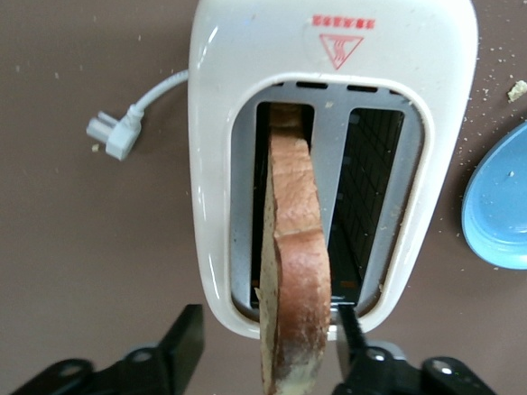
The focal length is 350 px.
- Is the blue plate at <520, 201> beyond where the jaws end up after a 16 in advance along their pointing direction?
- no
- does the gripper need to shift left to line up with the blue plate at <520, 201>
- no
